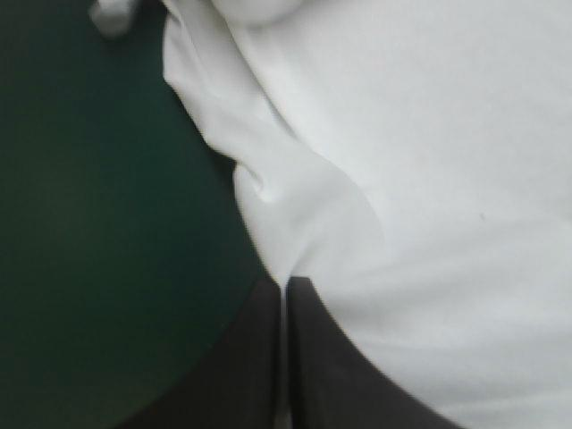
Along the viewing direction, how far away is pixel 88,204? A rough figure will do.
0.29 metres
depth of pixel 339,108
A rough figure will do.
0.29 metres
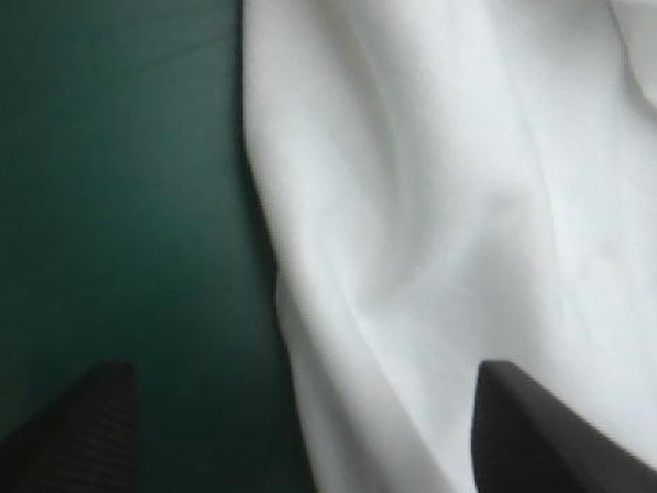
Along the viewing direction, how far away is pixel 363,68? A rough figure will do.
0.16 metres
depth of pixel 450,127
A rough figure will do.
0.16 metres
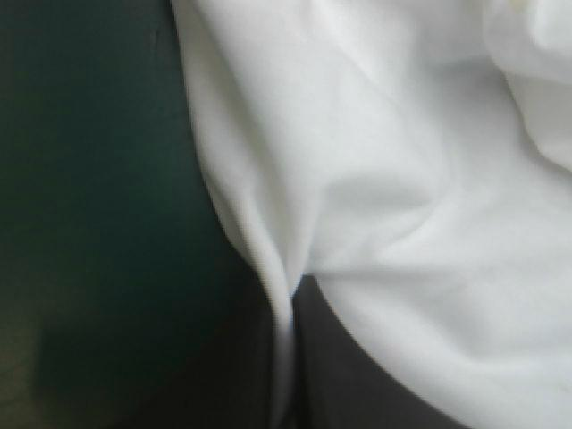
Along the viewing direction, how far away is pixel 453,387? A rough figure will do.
0.13 metres
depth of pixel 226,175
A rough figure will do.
0.12 metres
